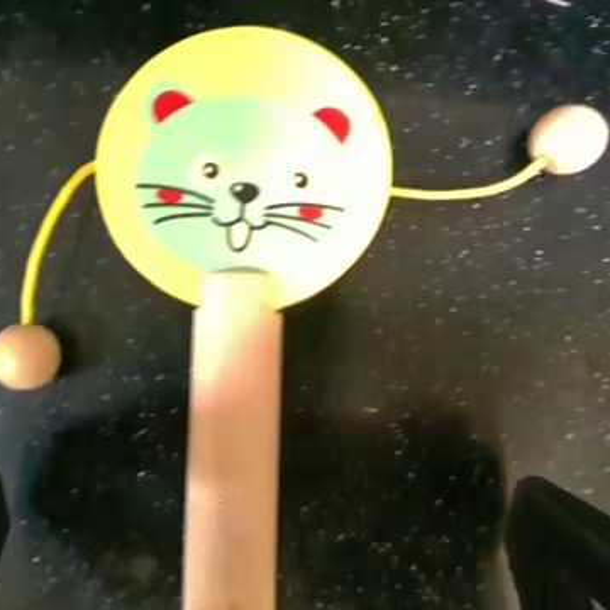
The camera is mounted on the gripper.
To get the wooden handle sliding away from the small wooden bead near column 570, row 134, which side of it do I hit, left or right, camera view? -> right
The arm sets a ruler down so it separates the small wooden bead near column 570, row 134 from the rattle toy. Which side of the ruler is the small wooden bead near column 570, row 134 on in the image, left or right? -> right
Cropping away the upper part of the picture bit by bit, which of the small wooden bead near column 570, row 134 or the wooden handle is the last to remain? -> the wooden handle
